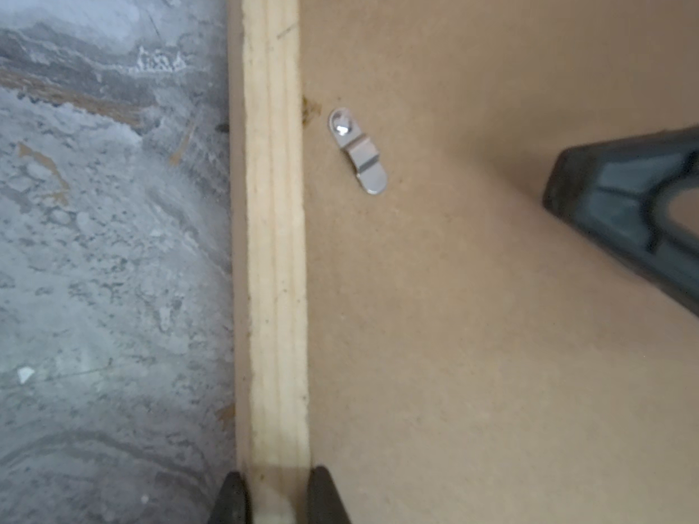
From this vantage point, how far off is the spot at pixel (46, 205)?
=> 8.0 cm.
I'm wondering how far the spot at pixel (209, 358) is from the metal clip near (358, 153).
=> 6.6 cm.
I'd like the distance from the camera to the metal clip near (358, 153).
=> 10.5 cm.
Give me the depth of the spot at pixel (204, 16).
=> 9.9 cm.
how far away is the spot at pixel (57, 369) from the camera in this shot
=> 8.0 cm.
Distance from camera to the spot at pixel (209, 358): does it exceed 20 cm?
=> No.
